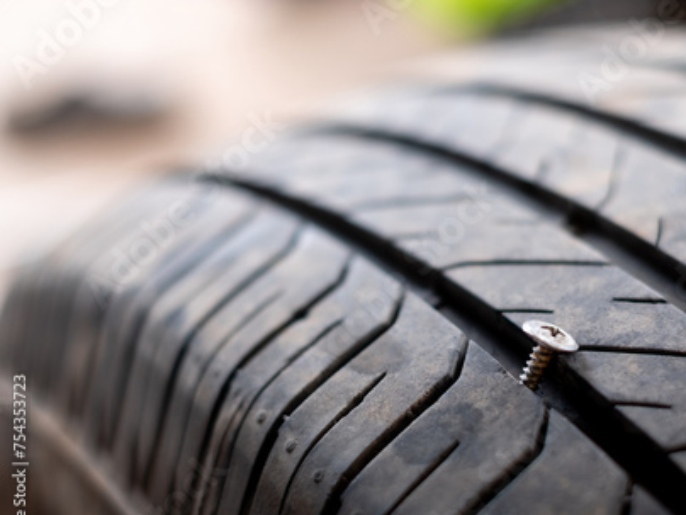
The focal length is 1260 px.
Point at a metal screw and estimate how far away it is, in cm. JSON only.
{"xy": [544, 349], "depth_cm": 22.4}
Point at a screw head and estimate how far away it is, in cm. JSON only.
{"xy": [551, 337], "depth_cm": 22.5}
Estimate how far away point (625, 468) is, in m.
0.212
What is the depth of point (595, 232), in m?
0.263
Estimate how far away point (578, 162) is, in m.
0.284
